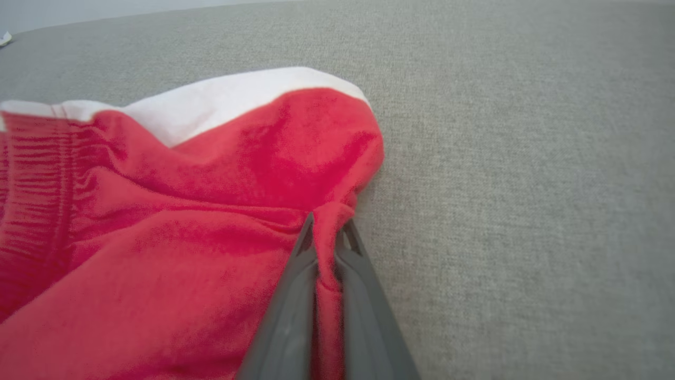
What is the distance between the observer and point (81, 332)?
0.092 meters

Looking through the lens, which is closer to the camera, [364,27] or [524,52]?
[524,52]

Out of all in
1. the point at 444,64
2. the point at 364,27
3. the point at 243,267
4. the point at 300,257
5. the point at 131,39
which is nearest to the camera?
the point at 300,257

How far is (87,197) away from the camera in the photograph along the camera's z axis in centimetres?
11.8

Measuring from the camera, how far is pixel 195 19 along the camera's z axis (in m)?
0.250

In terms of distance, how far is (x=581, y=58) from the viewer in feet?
0.518

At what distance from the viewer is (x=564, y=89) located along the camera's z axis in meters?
0.144

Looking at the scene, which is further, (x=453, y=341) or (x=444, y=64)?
(x=444, y=64)

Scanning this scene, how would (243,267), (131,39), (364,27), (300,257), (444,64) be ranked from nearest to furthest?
(300,257), (243,267), (444,64), (364,27), (131,39)

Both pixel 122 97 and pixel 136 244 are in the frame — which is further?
pixel 122 97

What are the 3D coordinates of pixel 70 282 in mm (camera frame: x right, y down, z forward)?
(-108, 30, 98)

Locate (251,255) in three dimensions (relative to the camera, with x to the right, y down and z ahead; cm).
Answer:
(-3.6, 1.9, 10.4)

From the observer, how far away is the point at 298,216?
0.112 meters

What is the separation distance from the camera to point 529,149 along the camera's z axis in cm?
12.5

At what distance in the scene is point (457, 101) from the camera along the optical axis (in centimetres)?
14.5

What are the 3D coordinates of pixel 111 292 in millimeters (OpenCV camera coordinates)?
(-89, 33, 98)

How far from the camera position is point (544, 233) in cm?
10.5

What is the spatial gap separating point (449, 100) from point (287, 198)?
10.8 centimetres

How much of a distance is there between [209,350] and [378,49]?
0.202m

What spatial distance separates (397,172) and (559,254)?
7.4 centimetres

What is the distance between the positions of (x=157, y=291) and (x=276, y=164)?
0.069 metres

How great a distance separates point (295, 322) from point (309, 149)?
7.5 centimetres
